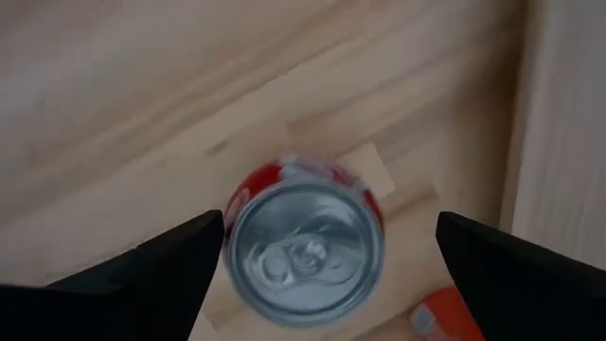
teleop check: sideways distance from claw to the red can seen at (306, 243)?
1.0 cm left.
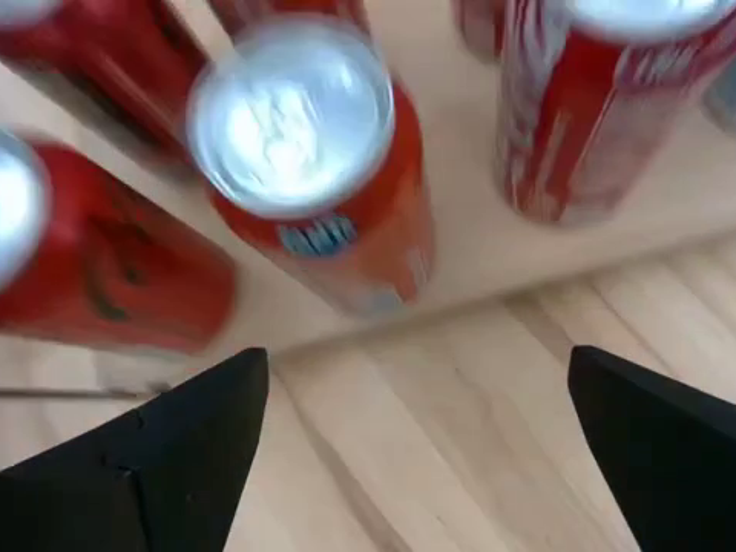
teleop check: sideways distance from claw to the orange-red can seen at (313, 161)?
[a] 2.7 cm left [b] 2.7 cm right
a
